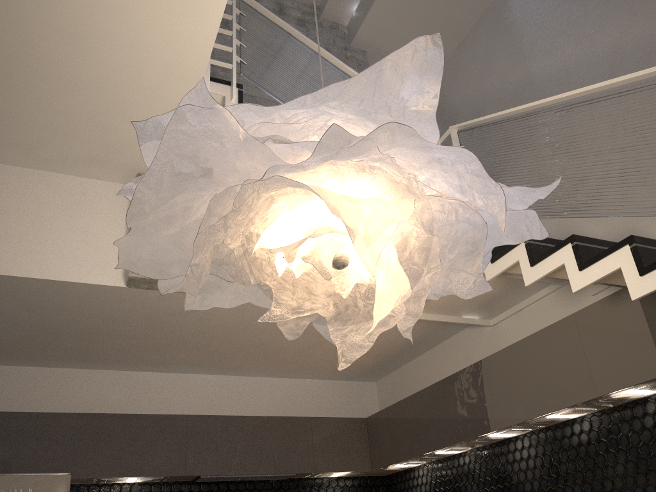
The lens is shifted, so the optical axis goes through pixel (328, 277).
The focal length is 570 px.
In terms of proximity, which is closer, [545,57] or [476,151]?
[476,151]

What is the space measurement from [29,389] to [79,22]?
3404 millimetres

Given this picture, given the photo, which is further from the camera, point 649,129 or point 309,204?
point 649,129

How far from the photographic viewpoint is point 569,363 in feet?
11.5

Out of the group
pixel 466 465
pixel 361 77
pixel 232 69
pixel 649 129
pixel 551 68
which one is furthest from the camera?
pixel 466 465

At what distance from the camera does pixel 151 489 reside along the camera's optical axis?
504 centimetres

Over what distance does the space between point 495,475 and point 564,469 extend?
0.72m

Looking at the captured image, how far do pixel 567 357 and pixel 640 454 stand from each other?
0.68 metres

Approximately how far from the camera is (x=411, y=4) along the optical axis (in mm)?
5201

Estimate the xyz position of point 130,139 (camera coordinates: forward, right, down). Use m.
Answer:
(3.71, -1.29, -0.90)

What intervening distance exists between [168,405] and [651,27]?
492 cm

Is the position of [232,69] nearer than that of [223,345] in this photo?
Yes

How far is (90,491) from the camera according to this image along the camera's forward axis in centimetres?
485

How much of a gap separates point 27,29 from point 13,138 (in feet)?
3.07

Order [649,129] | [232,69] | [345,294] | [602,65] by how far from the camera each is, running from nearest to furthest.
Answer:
[345,294], [649,129], [232,69], [602,65]

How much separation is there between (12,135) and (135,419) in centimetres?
253

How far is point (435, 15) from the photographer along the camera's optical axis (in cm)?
532

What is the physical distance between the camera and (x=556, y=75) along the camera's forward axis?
437cm

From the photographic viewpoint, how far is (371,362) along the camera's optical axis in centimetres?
577

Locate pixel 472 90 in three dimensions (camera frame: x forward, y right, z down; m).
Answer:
(5.37, 1.37, -1.76)

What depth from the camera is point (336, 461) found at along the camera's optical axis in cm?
548

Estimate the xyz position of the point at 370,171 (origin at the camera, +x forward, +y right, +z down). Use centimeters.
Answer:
(131, 10, -24)

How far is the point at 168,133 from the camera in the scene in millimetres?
1116
